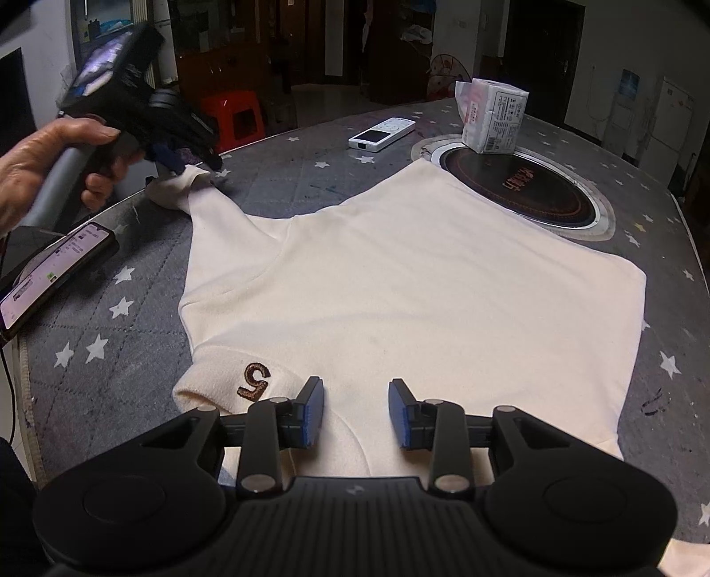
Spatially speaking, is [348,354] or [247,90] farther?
[247,90]

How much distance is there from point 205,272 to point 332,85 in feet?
16.124

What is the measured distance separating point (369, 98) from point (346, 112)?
2.358 ft

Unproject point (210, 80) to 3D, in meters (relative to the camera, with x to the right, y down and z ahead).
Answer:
(-0.909, -1.438, 1.578)

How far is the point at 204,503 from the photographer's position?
47mm

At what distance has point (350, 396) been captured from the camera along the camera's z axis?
0.539ft

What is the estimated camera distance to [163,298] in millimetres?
218

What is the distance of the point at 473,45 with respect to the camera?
2766 millimetres

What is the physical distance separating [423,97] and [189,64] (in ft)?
9.543

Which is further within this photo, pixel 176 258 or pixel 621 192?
pixel 621 192

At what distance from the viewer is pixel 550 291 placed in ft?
0.740

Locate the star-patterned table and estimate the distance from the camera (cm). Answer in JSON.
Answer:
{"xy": [111, 355], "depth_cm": 18.1}

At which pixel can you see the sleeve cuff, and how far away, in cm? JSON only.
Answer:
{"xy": [177, 190], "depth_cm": 30.0}

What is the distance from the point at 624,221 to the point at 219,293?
516 mm

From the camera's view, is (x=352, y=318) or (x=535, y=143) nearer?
(x=352, y=318)

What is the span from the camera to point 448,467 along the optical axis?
62 mm

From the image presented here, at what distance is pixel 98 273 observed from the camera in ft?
0.783

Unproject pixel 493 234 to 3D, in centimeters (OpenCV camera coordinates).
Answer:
(12.6, -6.6, 27.5)

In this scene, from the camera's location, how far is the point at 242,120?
5.590ft
